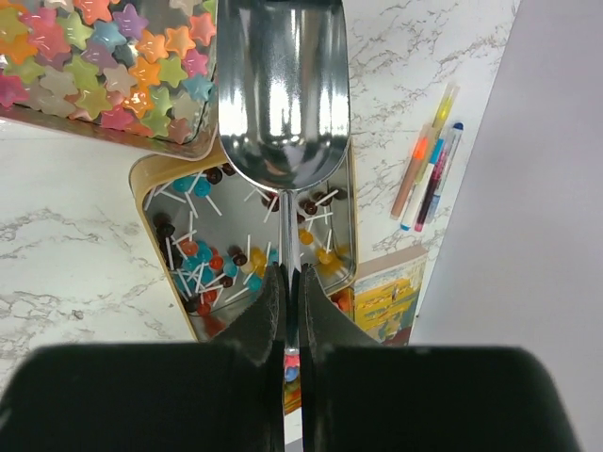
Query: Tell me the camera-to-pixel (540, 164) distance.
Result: Looks like 0.409m.
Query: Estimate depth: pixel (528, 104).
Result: It's 0.416m away.
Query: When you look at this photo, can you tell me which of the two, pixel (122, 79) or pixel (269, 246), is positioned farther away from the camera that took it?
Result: It would be pixel (269, 246).
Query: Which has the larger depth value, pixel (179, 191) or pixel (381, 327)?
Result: Pixel (381, 327).
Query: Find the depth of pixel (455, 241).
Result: It's roughly 0.532m from the lens.
